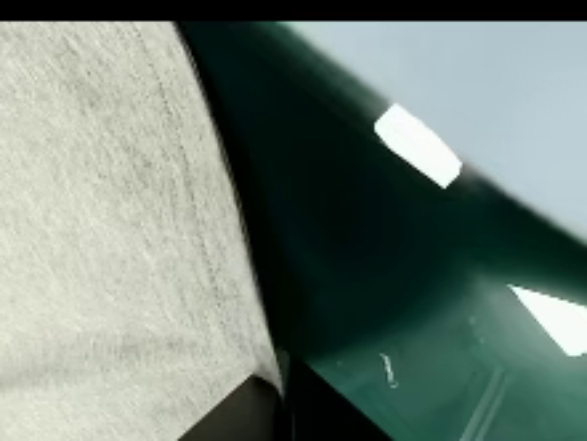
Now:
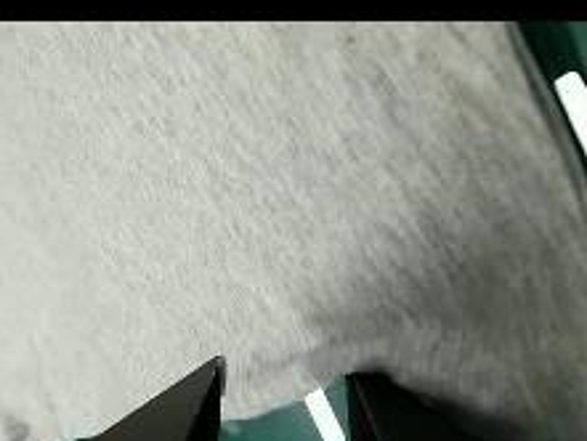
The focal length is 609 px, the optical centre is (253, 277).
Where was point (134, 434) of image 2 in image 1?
on the gripper
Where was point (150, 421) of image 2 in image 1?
on the gripper
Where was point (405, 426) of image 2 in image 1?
on the gripper
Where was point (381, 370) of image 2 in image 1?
on the gripper
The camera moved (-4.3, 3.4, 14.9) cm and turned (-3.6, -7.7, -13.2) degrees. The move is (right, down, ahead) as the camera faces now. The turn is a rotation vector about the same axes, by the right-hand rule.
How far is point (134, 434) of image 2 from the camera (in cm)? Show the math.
Match in image 1: it moves with the camera, so can't triangulate
Estimated depth ≈ 11.8 cm
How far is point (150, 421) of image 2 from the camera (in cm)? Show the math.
Match in image 1: it moves with the camera, so can't triangulate
Estimated depth ≈ 12.4 cm
